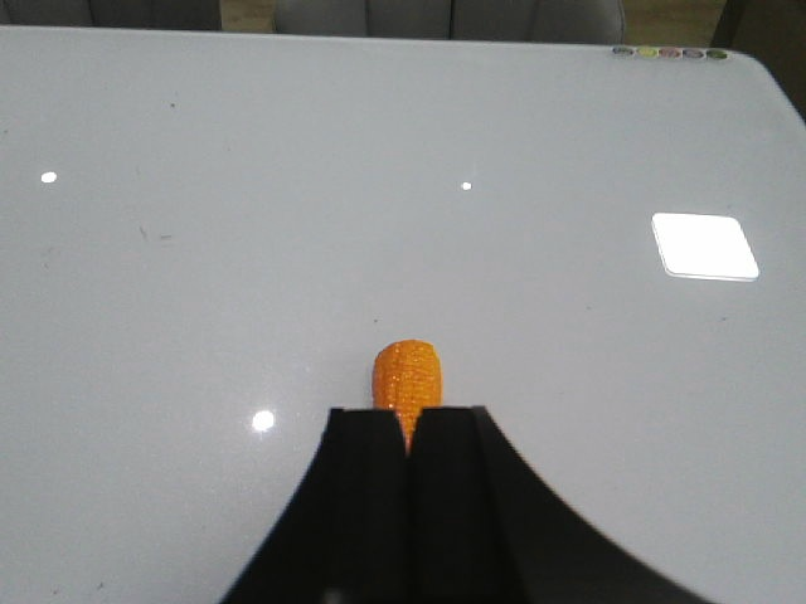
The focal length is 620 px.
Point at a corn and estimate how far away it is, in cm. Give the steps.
Location: (407, 376)
Edges: (373, 395), (441, 395)
Size in pixels = 441 − 373 = 68 px
True size ≈ 4.1 cm
Distance from the camera = focal length × true size ÷ size in pixels = 620 × 4.1 ÷ 68 = 37.4 cm
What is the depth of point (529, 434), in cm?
40.1
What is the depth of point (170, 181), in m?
0.580
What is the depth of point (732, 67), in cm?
75.9
